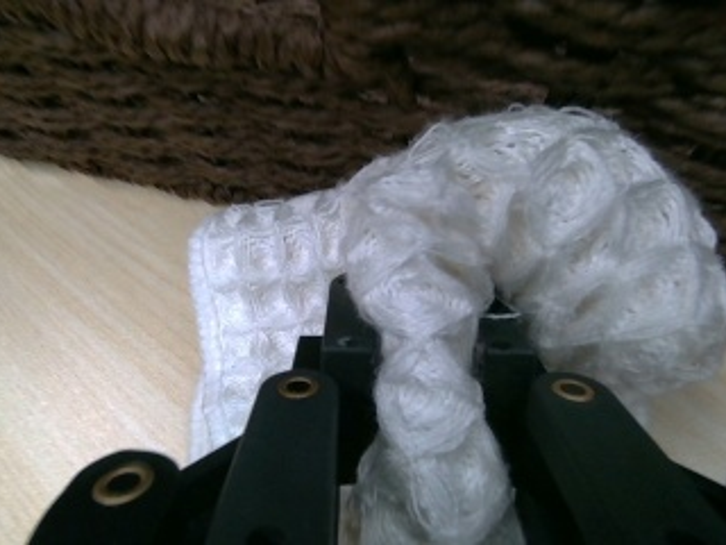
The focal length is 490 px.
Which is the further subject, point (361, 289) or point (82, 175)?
point (82, 175)

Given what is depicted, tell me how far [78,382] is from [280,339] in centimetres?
6.3

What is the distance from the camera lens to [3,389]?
127mm

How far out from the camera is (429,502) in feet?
0.227

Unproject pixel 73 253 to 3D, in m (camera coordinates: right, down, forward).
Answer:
(-0.086, -0.006, 0.144)

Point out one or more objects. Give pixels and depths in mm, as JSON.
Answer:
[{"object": "white cloth", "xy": [536, 248], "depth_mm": 80}]

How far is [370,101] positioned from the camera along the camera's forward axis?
3.64 inches

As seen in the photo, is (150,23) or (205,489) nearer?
(205,489)

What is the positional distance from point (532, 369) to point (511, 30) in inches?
1.97

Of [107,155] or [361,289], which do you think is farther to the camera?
[107,155]

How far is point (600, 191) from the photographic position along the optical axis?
0.242 ft

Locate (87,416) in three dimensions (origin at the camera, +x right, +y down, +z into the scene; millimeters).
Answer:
(-71, 37, 124)

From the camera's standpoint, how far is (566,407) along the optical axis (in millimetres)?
66

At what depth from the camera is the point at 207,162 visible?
0.129m

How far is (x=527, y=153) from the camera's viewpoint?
75mm

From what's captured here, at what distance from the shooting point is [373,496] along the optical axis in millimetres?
75

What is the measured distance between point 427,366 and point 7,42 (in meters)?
0.110

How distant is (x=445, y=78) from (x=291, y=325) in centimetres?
5.9
